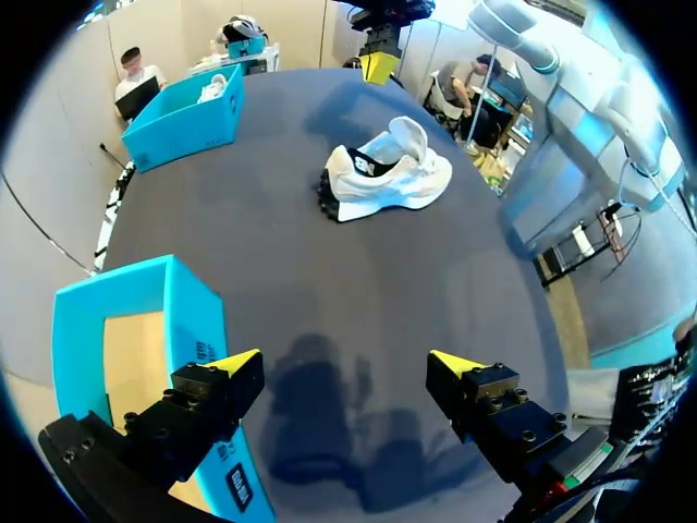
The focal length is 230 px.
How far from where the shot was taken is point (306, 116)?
0.551m

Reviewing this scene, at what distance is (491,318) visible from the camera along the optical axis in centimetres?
34.7

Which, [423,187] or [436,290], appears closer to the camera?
[436,290]

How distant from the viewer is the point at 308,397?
0.883ft

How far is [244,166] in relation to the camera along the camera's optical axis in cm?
43.6

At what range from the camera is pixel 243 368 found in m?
0.080

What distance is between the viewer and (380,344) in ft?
1.022

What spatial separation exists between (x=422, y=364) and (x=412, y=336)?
4.6 cm

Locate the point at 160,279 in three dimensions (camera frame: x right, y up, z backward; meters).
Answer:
(-0.214, -0.014, -0.202)

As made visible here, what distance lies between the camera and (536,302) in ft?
1.227

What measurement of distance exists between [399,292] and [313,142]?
0.400 m

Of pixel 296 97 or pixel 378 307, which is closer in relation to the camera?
pixel 378 307

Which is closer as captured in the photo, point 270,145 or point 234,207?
point 234,207

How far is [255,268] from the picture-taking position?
33.9cm

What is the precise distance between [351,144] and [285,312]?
0.416m

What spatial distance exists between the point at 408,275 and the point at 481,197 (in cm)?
32.0

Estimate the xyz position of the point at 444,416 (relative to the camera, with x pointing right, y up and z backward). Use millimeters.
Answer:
(148, -225, -270)
